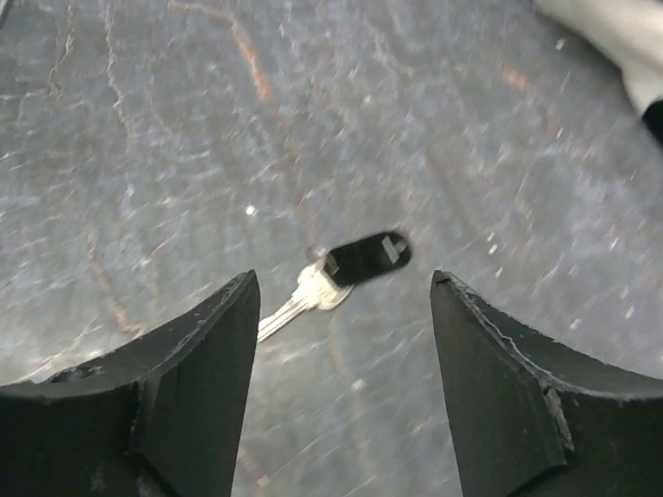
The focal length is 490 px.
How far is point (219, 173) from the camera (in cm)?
27.1
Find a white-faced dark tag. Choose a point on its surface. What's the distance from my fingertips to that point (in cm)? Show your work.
Where the fingertips would meet: pixel (344, 281), depth ≈ 15.0 cm
White-faced dark tag: pixel (371, 258), depth ≈ 25.3 cm
Ahead = object depth - fingertip depth = 25.3 - 15.0 = 10.3 cm
Right of the fingertips ≈ 1.2 cm
Down from the fingertips ≈ 0.0 cm
Total distance = sqrt(ahead^2 + right^2 + down^2) = sqrt(10.3^2 + 1.2^2 + 0.0^2) = 10.4 cm
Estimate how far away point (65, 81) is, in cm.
29.1
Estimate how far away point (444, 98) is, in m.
0.315
